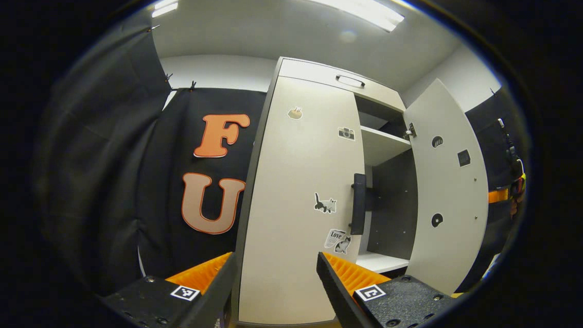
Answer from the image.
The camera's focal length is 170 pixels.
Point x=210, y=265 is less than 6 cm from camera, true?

no

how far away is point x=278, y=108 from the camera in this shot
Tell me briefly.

The camera is 40.8 cm from point x=278, y=108.

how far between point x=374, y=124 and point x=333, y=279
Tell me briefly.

Around 72.1 cm, point to point.

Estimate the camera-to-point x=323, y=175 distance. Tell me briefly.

It's roughly 36.0 cm from the lens.

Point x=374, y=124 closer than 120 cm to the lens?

yes

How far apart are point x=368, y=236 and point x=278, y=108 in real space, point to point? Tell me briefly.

The distance is about 71.8 cm.

